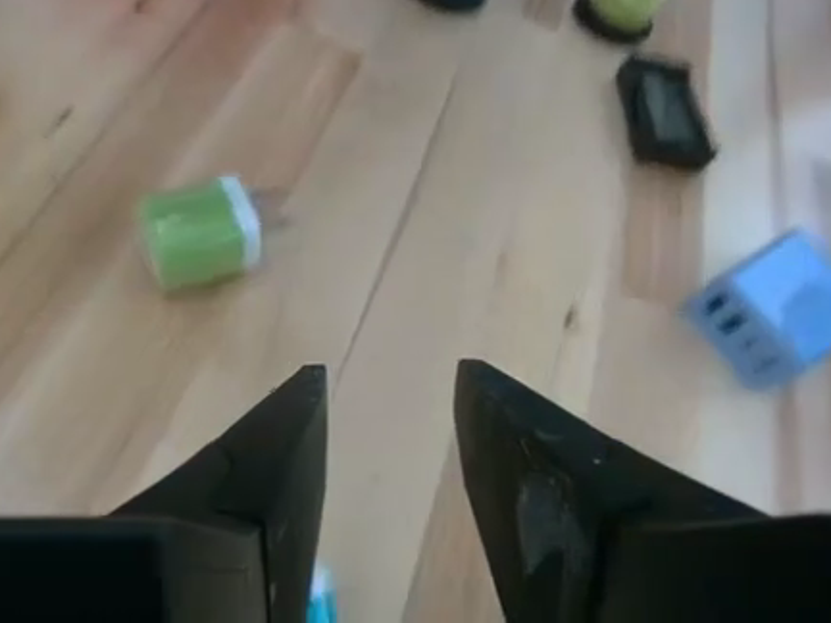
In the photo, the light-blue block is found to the right of the gripper.
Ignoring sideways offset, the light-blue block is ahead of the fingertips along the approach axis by 12.1 cm.
